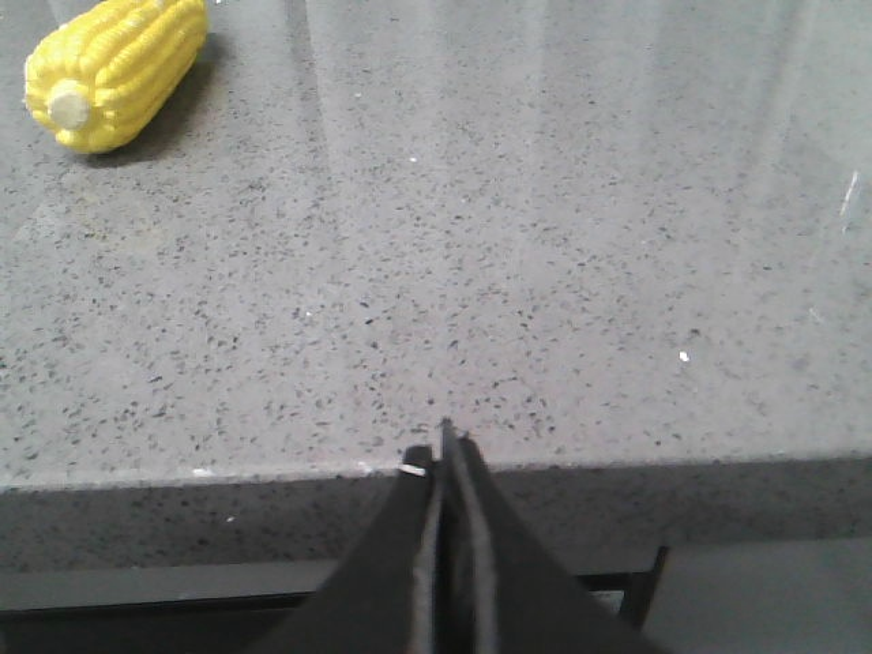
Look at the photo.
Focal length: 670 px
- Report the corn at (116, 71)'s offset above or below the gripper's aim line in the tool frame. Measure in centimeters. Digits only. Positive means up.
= 7
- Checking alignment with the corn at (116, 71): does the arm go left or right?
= left
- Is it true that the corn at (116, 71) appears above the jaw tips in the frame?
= yes
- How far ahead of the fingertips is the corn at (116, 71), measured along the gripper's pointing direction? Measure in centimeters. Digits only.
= 19
